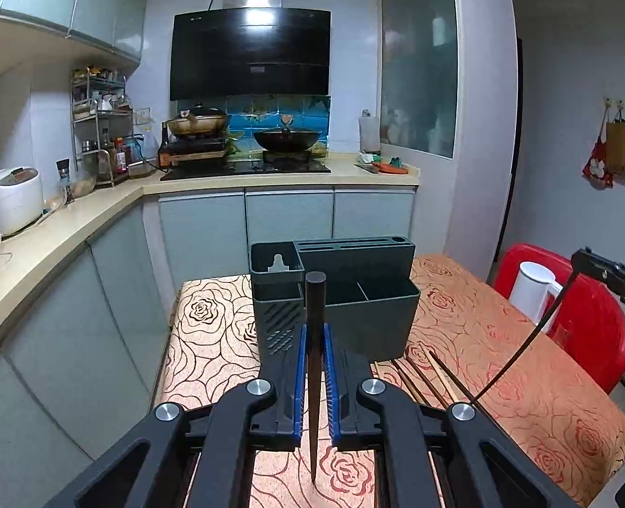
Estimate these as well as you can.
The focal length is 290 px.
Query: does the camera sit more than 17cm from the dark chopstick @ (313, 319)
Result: Nope
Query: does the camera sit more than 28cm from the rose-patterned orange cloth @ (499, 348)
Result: Yep
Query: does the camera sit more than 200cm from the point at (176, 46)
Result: Nope
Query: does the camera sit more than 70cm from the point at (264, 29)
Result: Yep
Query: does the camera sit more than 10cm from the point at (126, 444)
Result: Nope
